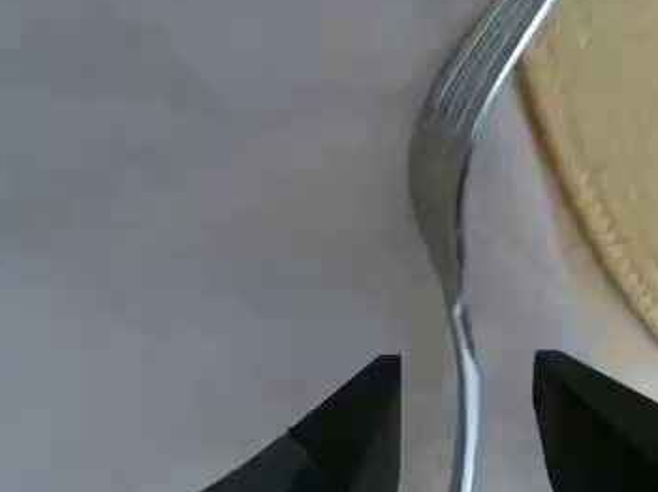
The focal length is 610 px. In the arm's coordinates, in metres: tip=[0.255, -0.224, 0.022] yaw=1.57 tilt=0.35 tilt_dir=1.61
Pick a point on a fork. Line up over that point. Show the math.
Fork: pixel (450, 267)
Going straight down, the gripper lands at: (416, 316)
Error right in the picture ≈ 0.008 m
Error up in the picture ≈ 0.011 m
Picture right, in the arm's axes = (cos(yaw), sin(yaw)) = (cos(1.57), sin(1.57)) = (0.001, 1.000)
Picture up, in the arm's axes = (-sin(yaw), cos(yaw)) = (-1.000, 0.001)
Move = error right × picture right + error up × picture up = 0.008 × (0.001, 1.000) + 0.011 × (-1.000, 0.001) = (-0.011, 0.008) m
Target = tip + move = (0.255, -0.224) + (-0.011, 0.008) = (0.244, -0.216) m
Distance to move = √((-0.011)² + 0.008²) = 0.014 m
Lined up before the move (within 0.02 m)? 0.014 < 0.02, so yes
